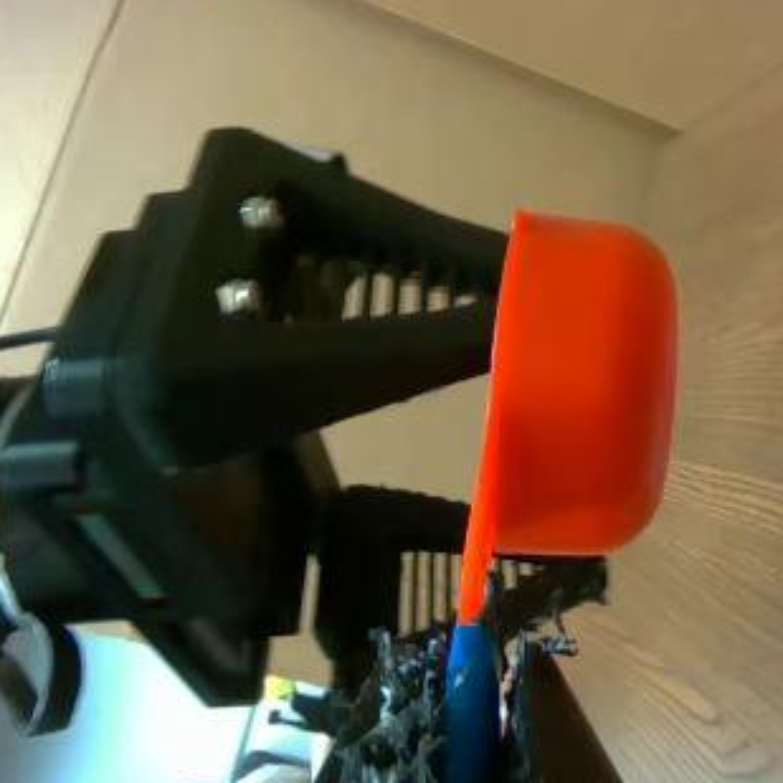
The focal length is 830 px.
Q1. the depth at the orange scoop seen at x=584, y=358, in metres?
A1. 0.112

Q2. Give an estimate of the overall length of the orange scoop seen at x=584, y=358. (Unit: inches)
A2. 1.9

